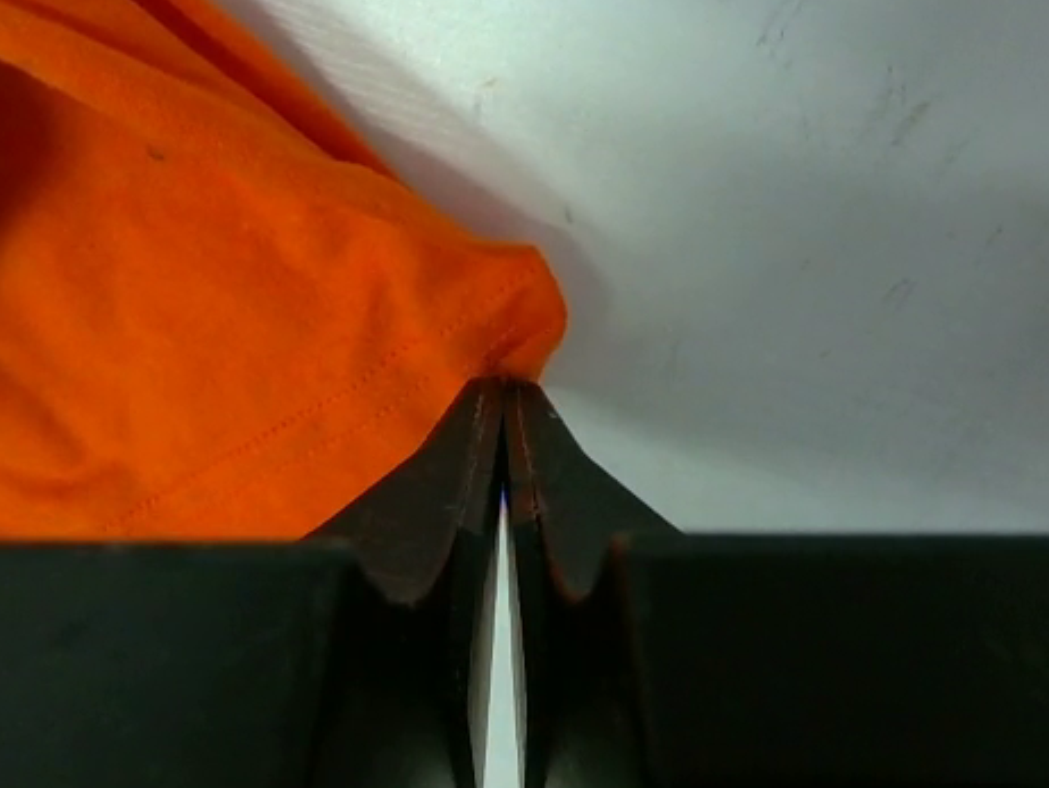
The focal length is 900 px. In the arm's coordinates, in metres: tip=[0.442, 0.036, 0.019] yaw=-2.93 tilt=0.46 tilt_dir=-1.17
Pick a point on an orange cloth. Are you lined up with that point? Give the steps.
Orange cloth: at (112, 294)
Spot straight below the gripper: (508, 362)
Offset right in the picture ≈ -0.068 m
Offset up in the picture ≈ 0.015 m
Picture right, in the arm's axes = (cos(yaw), sin(yaw)) = (cos(-2.93), sin(-2.93)) = (-0.978, -0.210)
Picture up, in the arm's axes = (-sin(yaw), cos(yaw)) = (0.210, -0.978)
Move = offset right · picture right + offset up · picture up = -0.068 · (-0.978, -0.210) + 0.015 · (0.210, -0.978) = (0.070, 0.000) m
New position = tip + move = (0.442, 0.036) + (0.070, 0.000) = (0.512, 0.036) m
Length of the move = √(0.070² + 0.000²) = 0.070 m
Lined up (within 0.02 m)? 0.070 ≥ 0.02, so no
